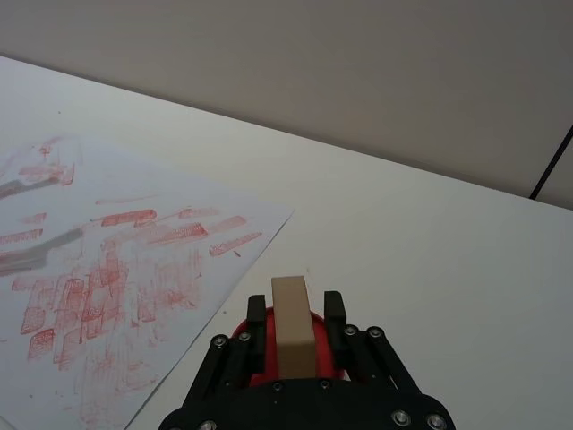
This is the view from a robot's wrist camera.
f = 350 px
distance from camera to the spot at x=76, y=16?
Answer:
Roughly 45.4 cm.
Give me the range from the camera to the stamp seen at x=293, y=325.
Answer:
Roughly 14.7 cm.
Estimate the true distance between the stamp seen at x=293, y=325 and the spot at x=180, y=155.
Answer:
Roughly 25.7 cm.
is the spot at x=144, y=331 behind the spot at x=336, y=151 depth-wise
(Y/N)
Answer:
N.
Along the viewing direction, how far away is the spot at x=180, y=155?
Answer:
Roughly 35.3 cm.
